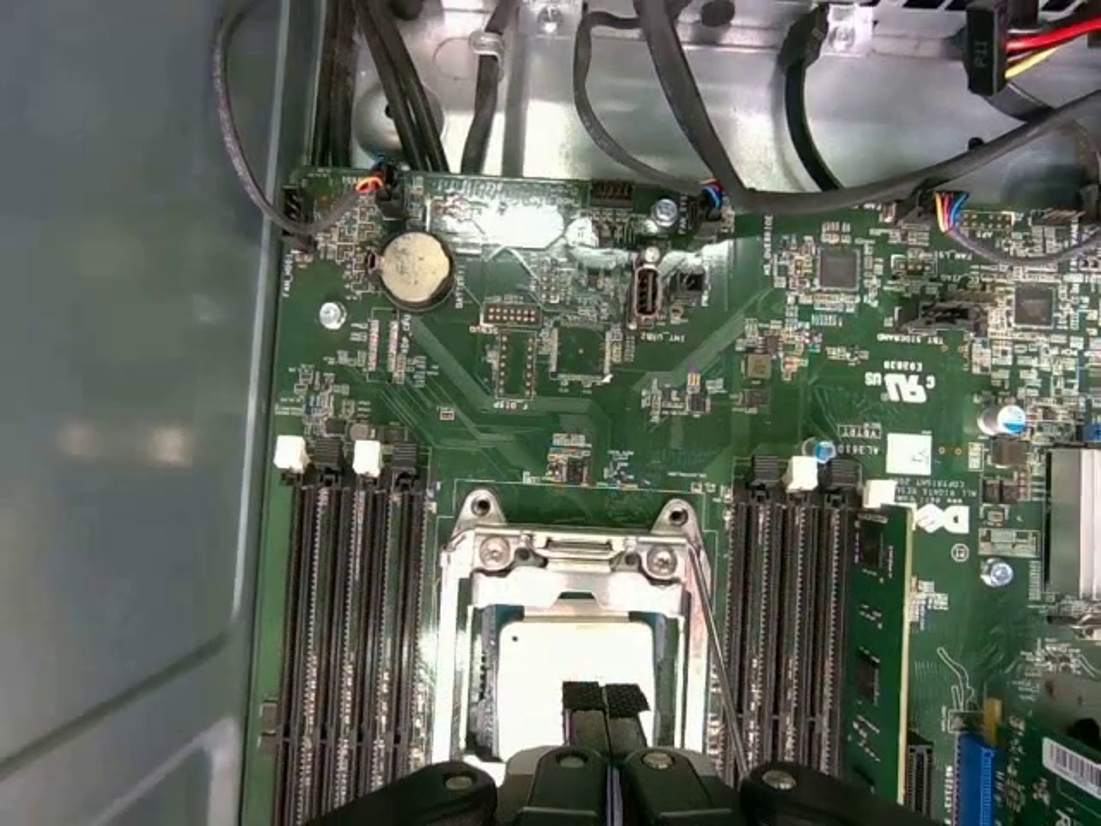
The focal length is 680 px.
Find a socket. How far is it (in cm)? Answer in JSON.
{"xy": [451, 656], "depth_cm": 19.1}
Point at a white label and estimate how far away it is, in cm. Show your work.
Position in the image: (909, 455)
Endpoints: (886, 454), (931, 454)
Apparent span = 931 - 886 = 45 px
Actual span: about 1.3 cm
Distance from the camera = focal length * actual span / apparent span = 680 * 1.3 / 45 = 19.6 cm
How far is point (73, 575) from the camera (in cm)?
12.1
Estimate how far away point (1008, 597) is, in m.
0.194
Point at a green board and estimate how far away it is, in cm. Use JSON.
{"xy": [566, 345], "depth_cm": 19.7}
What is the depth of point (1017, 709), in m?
0.175
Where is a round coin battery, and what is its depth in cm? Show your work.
Position in the image: (415, 272)
Endpoints: (415, 231), (415, 312)
Apparent span = 312 - 231 = 81 px
Actual span: about 2.3 cm
Distance from the camera = focal length * actual span / apparent span = 680 * 2.3 / 81 = 19.3 cm
